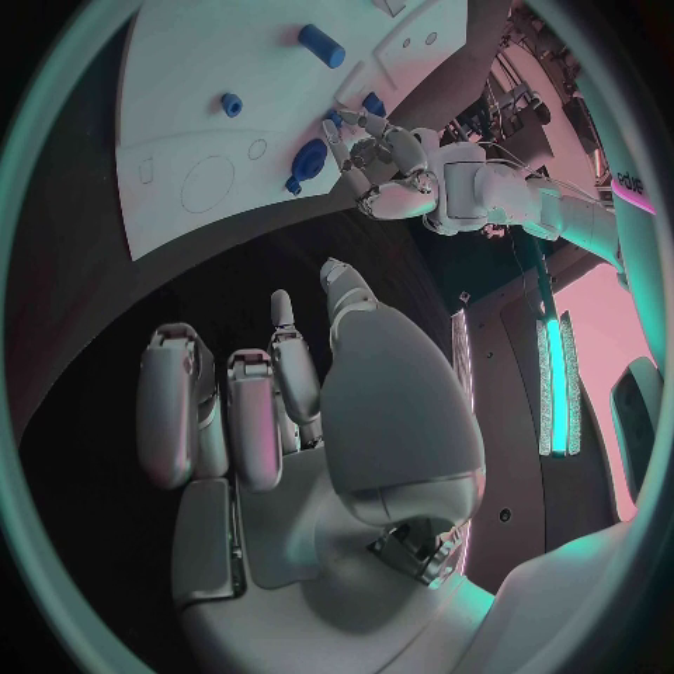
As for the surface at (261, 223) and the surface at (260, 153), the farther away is the surface at (261, 223).
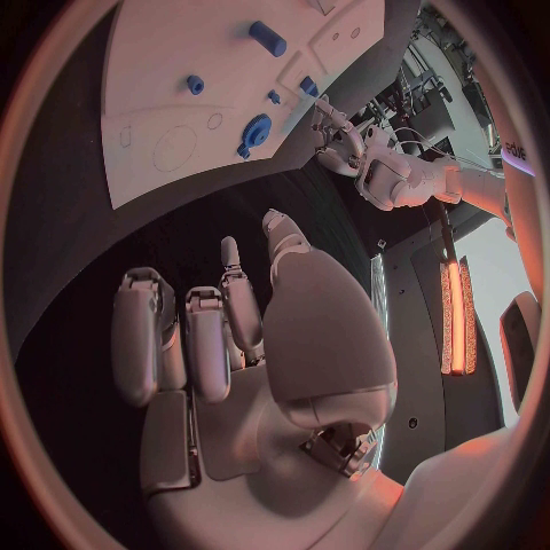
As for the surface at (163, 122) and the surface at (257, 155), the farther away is the surface at (257, 155).
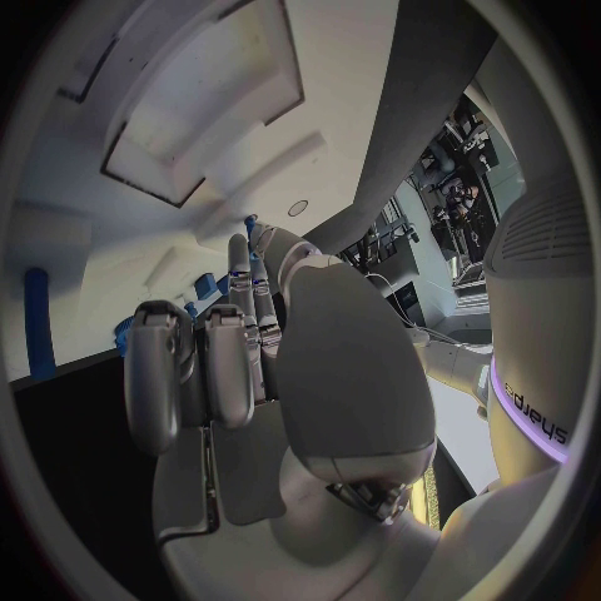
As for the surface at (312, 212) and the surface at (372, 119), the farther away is the surface at (312, 212).
